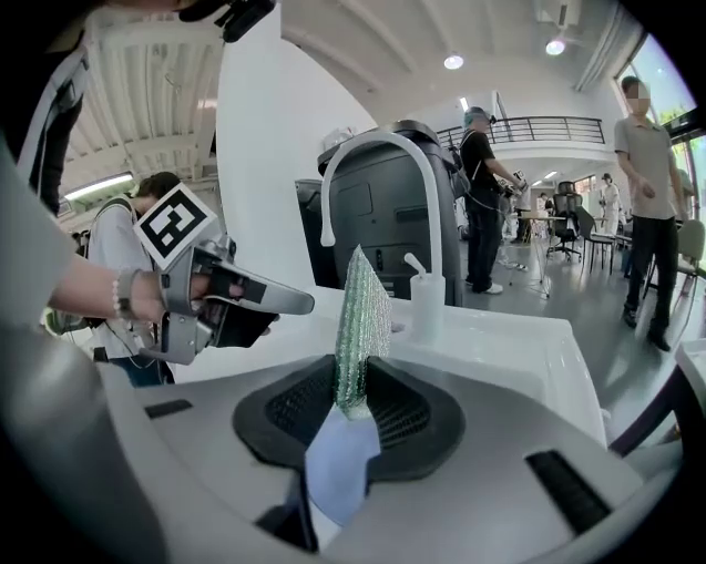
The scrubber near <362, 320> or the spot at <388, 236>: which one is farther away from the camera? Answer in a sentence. The spot at <388, 236> is further away.
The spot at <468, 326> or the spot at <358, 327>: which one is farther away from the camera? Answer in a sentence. The spot at <468, 326> is further away.
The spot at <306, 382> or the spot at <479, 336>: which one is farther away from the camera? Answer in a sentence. The spot at <479, 336> is further away.
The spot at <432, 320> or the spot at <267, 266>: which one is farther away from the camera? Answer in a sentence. The spot at <267, 266> is further away.
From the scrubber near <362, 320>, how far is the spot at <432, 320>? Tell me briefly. About 0.190 meters, straight-line.
